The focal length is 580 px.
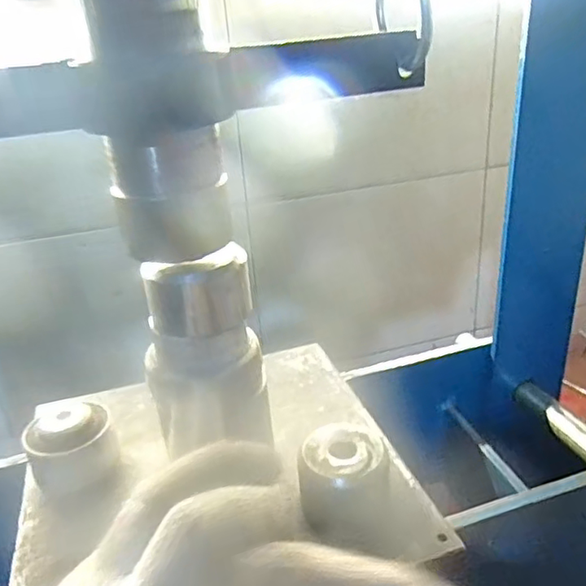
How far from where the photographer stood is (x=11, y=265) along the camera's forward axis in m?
0.700

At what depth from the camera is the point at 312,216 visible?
2.680ft

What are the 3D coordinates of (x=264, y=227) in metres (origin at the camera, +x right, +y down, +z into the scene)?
(-0.041, -0.093, 0.818)

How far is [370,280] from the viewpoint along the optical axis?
2.741 feet

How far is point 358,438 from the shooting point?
0.947 ft

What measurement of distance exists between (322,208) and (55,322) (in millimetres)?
389

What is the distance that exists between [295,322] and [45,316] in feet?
1.105

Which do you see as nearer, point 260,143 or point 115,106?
point 115,106

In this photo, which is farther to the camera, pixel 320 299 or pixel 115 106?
pixel 320 299

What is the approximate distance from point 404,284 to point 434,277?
42 millimetres

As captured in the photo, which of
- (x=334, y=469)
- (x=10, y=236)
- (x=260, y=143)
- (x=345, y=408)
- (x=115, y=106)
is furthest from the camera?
(x=260, y=143)

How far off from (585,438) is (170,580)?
1.109 ft

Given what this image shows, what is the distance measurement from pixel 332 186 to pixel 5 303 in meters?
0.447

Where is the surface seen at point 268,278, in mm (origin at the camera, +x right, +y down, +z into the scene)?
(-35, -20, 830)

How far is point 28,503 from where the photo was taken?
30.7cm

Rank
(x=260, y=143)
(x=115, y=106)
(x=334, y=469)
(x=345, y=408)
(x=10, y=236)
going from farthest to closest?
(x=260, y=143), (x=10, y=236), (x=345, y=408), (x=334, y=469), (x=115, y=106)

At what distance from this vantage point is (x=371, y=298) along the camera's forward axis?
33.23 inches

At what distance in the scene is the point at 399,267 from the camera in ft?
2.714

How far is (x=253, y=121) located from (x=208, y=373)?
0.575 metres

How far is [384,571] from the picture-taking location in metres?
0.132

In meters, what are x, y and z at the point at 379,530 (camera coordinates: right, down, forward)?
(0.041, 0.111, 0.271)

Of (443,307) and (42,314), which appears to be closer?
(42,314)

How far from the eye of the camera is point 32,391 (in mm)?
732
